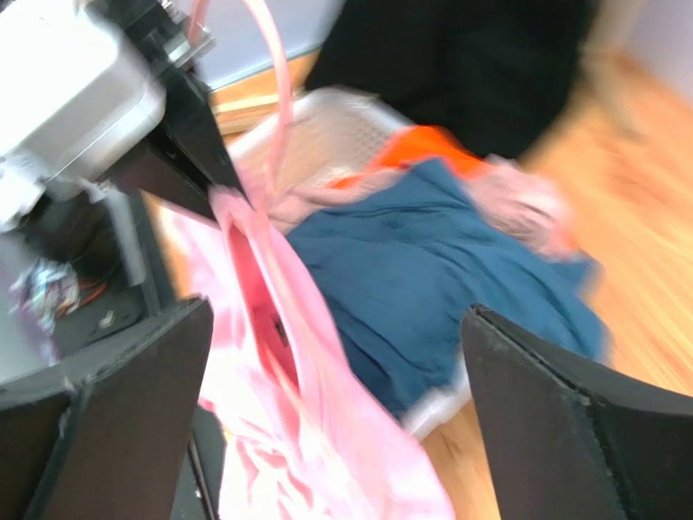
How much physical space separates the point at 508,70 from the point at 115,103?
1.741 feet

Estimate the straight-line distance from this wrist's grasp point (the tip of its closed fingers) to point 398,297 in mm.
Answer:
306

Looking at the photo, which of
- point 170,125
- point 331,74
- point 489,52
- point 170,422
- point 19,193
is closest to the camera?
point 170,422

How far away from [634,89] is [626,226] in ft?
0.75

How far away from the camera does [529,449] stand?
97 mm

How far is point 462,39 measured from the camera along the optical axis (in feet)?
1.76

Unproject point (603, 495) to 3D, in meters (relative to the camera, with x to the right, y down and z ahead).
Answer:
(0.039, 0.035, 0.071)

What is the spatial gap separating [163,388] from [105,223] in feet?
1.82

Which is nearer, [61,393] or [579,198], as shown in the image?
[61,393]

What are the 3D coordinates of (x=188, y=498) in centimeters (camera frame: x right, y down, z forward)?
(-15.5, 23.3, 45.0)

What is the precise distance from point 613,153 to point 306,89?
396 millimetres

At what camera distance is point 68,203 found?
0.47 meters

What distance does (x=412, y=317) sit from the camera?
0.44m

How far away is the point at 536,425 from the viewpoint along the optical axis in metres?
0.09

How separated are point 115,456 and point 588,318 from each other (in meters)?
0.37

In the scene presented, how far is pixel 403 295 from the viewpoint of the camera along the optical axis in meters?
0.45

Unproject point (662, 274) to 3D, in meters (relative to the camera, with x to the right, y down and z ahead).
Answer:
(0.349, 0.015, 0.517)

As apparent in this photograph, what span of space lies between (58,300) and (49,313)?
0.02 metres

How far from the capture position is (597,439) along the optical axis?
0.07 m

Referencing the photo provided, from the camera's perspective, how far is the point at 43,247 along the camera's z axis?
466 mm

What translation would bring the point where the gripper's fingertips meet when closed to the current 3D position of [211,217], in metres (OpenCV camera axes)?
(-0.065, -0.038, 0.086)

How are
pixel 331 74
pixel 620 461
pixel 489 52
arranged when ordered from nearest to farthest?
pixel 620 461 < pixel 331 74 < pixel 489 52

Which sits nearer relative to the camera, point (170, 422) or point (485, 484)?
point (170, 422)

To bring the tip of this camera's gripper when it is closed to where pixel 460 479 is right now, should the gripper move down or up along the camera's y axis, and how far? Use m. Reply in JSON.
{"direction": "down", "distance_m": 0.190}

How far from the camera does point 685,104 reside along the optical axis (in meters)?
0.62

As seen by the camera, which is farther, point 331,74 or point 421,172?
point 331,74

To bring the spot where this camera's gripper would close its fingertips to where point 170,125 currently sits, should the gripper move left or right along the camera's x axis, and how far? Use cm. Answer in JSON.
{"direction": "left", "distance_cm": 6.5}
